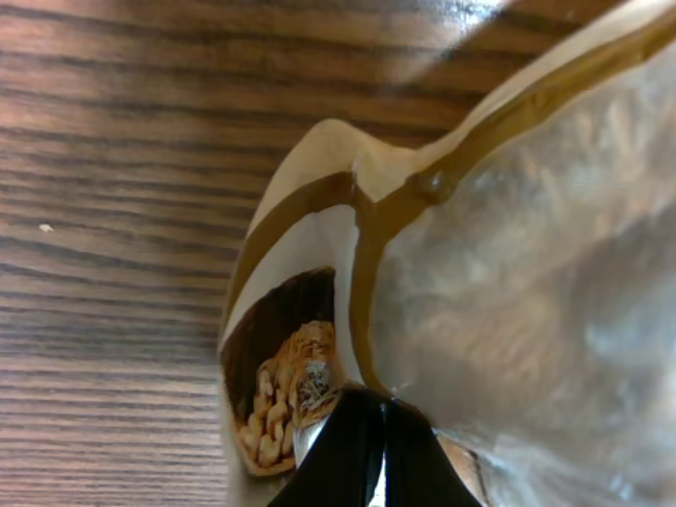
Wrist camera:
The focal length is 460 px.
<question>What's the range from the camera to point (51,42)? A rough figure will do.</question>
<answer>Depth: 71 millimeters.</answer>
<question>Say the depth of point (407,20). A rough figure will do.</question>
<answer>Close to 68 millimeters.</answer>
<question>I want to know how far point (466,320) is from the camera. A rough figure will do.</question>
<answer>About 86 millimeters.</answer>
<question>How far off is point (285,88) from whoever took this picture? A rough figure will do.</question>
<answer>About 72 millimeters from the camera.</answer>
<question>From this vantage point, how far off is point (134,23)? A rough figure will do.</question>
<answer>About 70 millimeters.</answer>
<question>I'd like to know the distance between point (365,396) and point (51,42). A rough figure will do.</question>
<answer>Looks like 77 millimeters.</answer>
